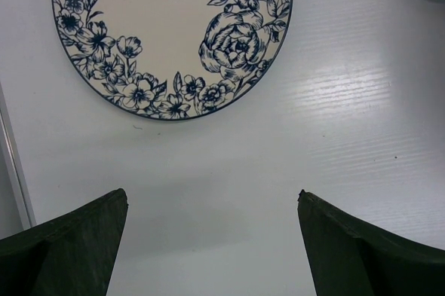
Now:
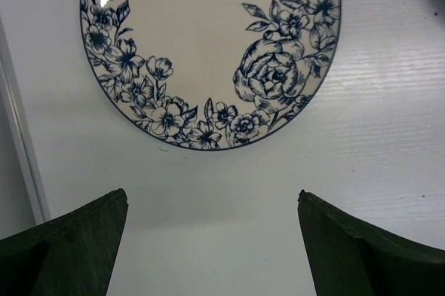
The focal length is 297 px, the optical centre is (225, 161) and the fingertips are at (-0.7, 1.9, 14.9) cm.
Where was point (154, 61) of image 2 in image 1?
[124, 40]
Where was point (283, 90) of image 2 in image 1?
[246, 58]
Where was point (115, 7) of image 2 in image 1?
out of view
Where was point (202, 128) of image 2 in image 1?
[172, 100]
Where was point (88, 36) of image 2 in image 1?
[60, 18]
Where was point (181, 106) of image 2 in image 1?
[151, 81]
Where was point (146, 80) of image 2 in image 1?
[117, 58]
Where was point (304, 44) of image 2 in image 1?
[262, 13]
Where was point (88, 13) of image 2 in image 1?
out of view
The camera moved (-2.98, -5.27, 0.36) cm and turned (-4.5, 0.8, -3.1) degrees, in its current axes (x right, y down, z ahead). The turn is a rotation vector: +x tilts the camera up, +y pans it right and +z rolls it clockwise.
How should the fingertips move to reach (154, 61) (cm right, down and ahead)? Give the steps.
Same point in image 1: (124, 40)
Lens distortion: small
Without the rotation = (124, 40) rotated by (4.5, -0.8, 3.1) degrees = (123, 5)
Disparity in y = 5 - 61 = -56 px
Pixels from centre = 5 - 161 = -156 px
Depth = (focal length * move down - pixels from centre * move ahead) / disparity = (297 * (-5.27) - (-156) * 0.36) / (-56) = (-1565.19 - (-56.16)) / (-56) = -1509.03 / (-56) = 26.9 cm
Right of the camera = (x - centre x) * depth / focal length = (154 - 225) * 26.9 / 297 = -6.4 cm
Down from the camera = (y - centre y) * depth / focal length = (61 - 161) * 26.9 / 297 = -9.1 cm
From the fingertips = (right, down, depth) - fingertips = (-6.4, -9.1, 26.9) - (-0.7, 1.9, 14.9) = (-5.7, -11.0, 12.0) cm
Between the fingers? no
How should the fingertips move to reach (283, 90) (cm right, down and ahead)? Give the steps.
Same point in image 1: (246, 58)
Lens distortion: small
Without the rotation = (246, 58) rotated by (4.5, -0.8, 3.1) degrees = (249, 32)
Disparity in y = 32 - 90 = -58 px
Pixels from centre = 32 - 161 = -129 px
Depth = (focal length * move down - pixels from centre * move ahead) / disparity = (297 * (-5.27) - (-129) * 0.36) / (-58) = (-1565.19 - (-46.44)) / (-58) = -1518.75 / (-58) = 26.2 cm
Right of the camera = (x - centre x) * depth / focal length = (283 - 225) * 26.2 / 297 = 5.1 cm
Down from the camera = (y - centre y) * depth / focal length = (90 - 161) * 26.2 / 297 = -6.3 cm
From the fingertips = (right, down, depth) - fingertips = (5.1, -6.3, 26.2) - (-0.7, 1.9, 14.9) = (5.8, -8.2, 11.3) cm
Between the fingers? no
